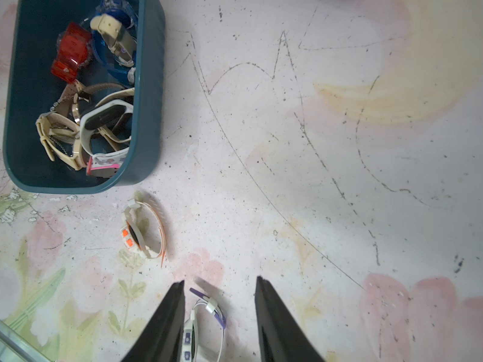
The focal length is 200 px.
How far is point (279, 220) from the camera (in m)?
0.205
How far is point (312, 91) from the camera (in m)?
0.207
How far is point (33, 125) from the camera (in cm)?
23.7
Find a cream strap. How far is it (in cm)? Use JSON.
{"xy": [135, 205], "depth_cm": 23.0}
